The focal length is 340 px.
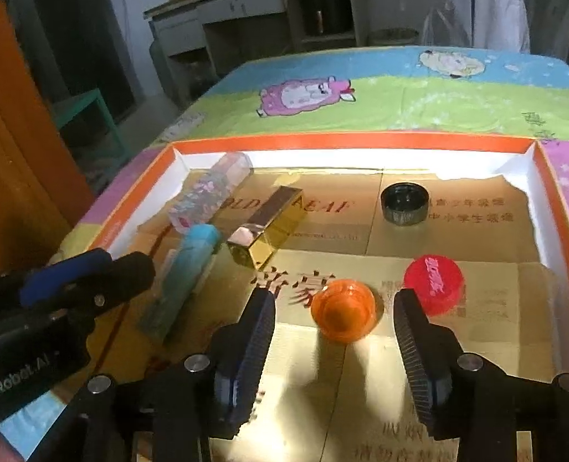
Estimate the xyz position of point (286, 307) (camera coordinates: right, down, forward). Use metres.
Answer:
(0.001, 0.041, 0.180)

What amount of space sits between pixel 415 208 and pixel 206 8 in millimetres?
1790

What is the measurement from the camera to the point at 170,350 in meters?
0.182

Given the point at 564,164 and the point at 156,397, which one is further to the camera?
the point at 564,164

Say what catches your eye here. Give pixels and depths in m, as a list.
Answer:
- red cap [432,283]: 0.151 m
- orange cap [343,311]: 0.158 m
- colourful cartoon cloth [398,95]: 0.328 m
- teal box [182,278]: 0.200 m

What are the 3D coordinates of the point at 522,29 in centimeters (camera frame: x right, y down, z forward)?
(88.8, -77.6, 90.3)

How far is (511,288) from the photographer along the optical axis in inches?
5.79

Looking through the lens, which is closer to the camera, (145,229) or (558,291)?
(558,291)

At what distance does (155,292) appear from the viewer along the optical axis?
0.687 ft

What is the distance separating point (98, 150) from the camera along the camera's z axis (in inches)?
76.94

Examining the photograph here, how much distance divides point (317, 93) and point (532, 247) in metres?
0.295

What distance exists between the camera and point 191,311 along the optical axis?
195 mm

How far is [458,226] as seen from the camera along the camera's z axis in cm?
18.6

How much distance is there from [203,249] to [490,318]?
0.553 ft

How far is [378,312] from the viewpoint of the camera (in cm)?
16.3

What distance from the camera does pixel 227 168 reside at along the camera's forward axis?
0.260m

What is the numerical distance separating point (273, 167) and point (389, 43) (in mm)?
1624

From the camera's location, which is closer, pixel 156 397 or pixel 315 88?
pixel 156 397
